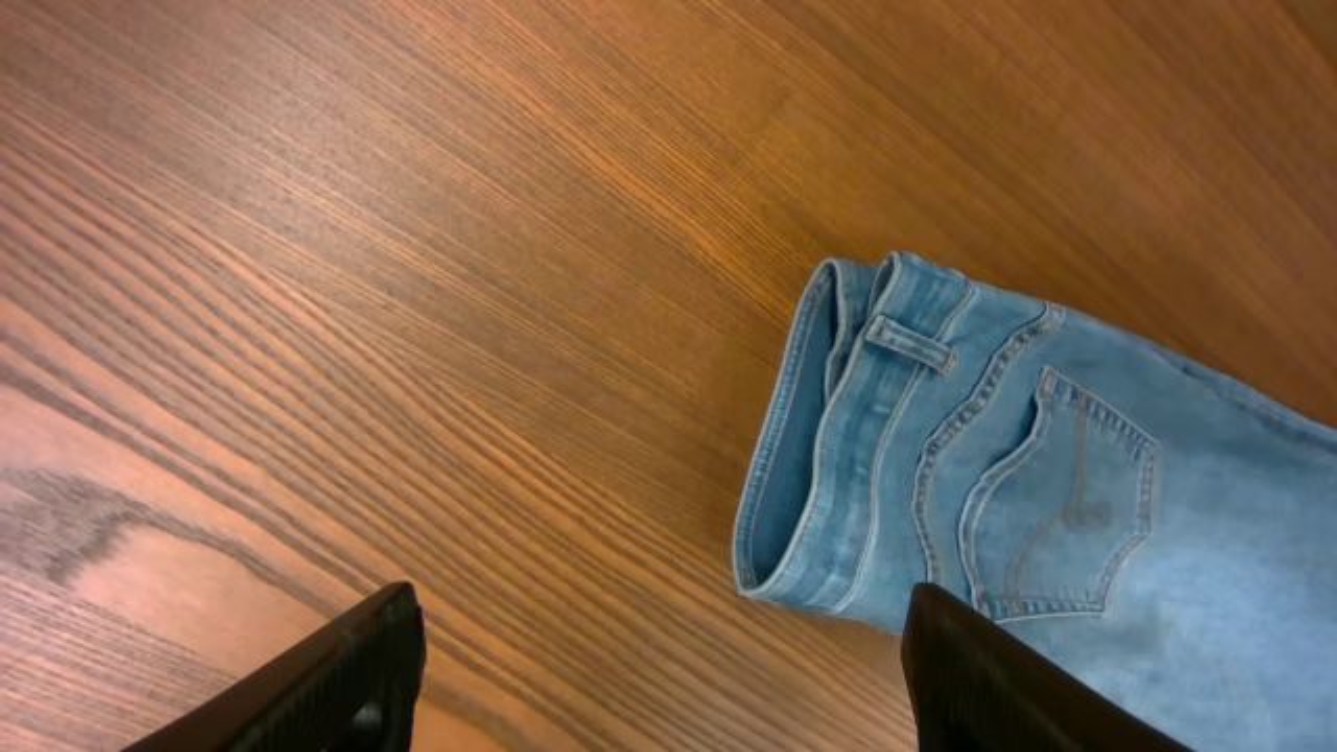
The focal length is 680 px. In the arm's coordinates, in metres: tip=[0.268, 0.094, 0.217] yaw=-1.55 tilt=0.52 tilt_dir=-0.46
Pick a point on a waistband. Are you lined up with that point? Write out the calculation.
Waistband: pixel (874, 314)
Where the gripper would land: (540, 446)
Gap right in the picture: about 0.143 m
Gap up in the picture: about 0.063 m
Picture right, in the arm's axes = (cos(yaw), sin(yaw)) = (cos(-1.55), sin(-1.55)) = (0.021, -1.000)
Picture up, in the arm's axes = (-sin(yaw), cos(yaw)) = (1.000, 0.021)
Move = gap right * picture right + gap up * picture up = 0.143 * (0.021, -1.000) + 0.063 * (1.000, 0.021) = (0.066, -0.142) m
New position = tip + move = (0.268, 0.094) + (0.066, -0.142) = (0.334, -0.048) m
Distance to move = sqrt(0.066^2 + (-0.142)^2) = 0.157 m
Lined up (within 0.02 m)? 0.157 >= 0.02, so no
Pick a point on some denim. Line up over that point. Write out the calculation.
Denim: pixel (1010, 458)
Where the gripper would land: (540, 446)
Gap right in the picture: about 0.227 m
Gap up in the picture: about -0.005 m
Picture right, in the arm's axes = (cos(yaw), sin(yaw)) = (cos(-1.55), sin(-1.55)) = (0.021, -1.000)
Picture up, in the arm's axes = (-sin(yaw), cos(yaw)) = (1.000, 0.021)
Move = gap right * picture right + gap up * picture up = 0.227 * (0.021, -1.000) + (-0.005) * (1.000, 0.021) = (0.000, -0.227) m
New position = tip + move = (0.268, 0.094) + (0.000, -0.227) = (0.268, -0.133) m
Distance to move = sqrt(0.000^2 + (-0.227)^2) = 0.227 m
Lined up before moving (within 0.02 m)? 0.227 >= 0.02, so no
